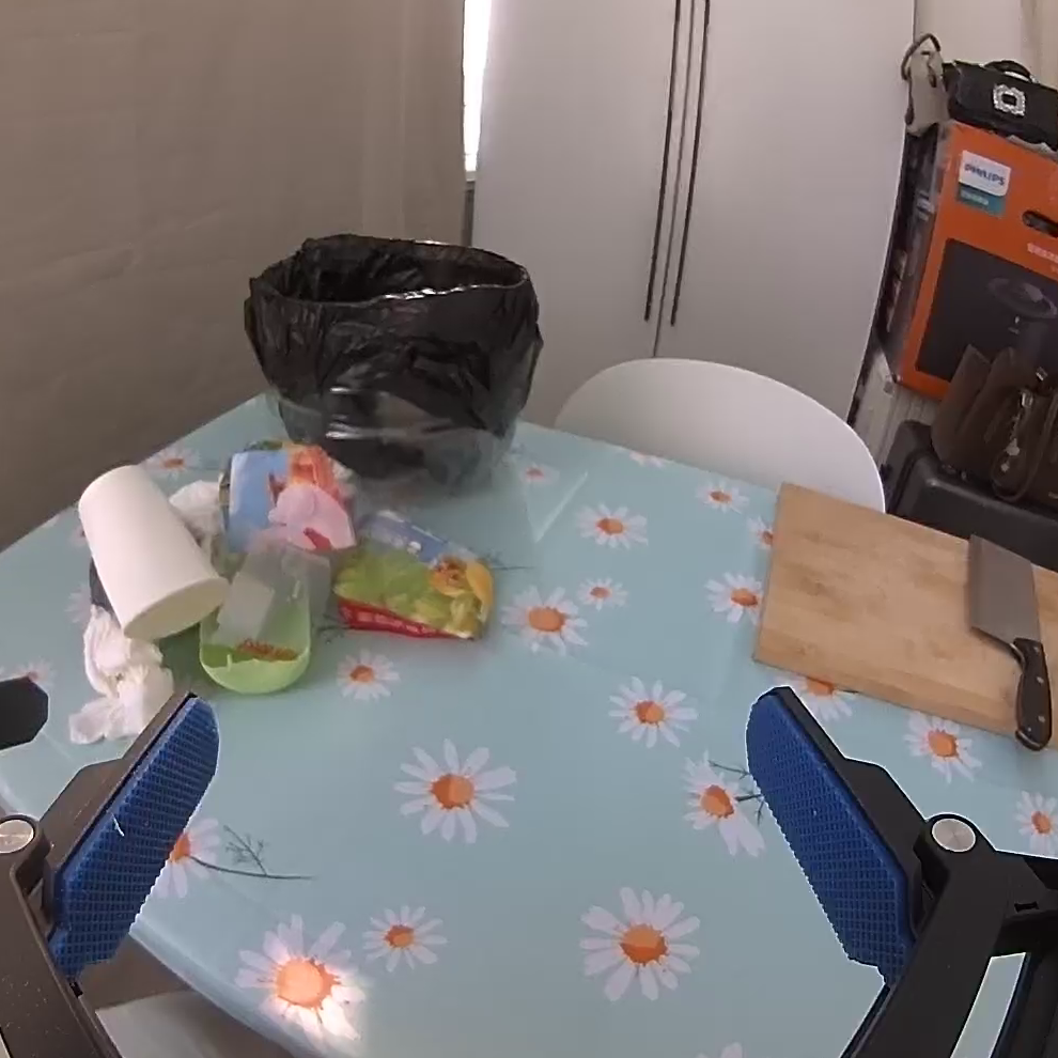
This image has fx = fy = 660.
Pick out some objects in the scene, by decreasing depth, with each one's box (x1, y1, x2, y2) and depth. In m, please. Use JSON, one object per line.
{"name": "white chair", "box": [556, 358, 884, 510], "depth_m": 0.704}
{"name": "black trash bag", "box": [245, 235, 542, 486], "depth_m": 0.457}
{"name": "cleaver knife", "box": [968, 536, 1052, 750], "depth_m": 0.435}
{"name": "colorful snack bag", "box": [333, 512, 494, 639], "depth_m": 0.435}
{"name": "crumpled white tissue", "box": [169, 481, 223, 554], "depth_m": 0.434}
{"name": "colorful snack bag", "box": [227, 445, 357, 555], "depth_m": 0.424}
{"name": "green plastic container", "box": [199, 593, 312, 695], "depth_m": 0.374}
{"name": "crumpled white tissue", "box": [68, 607, 174, 744], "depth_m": 0.341}
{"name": "white paper cup", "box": [79, 466, 229, 641], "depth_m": 0.322}

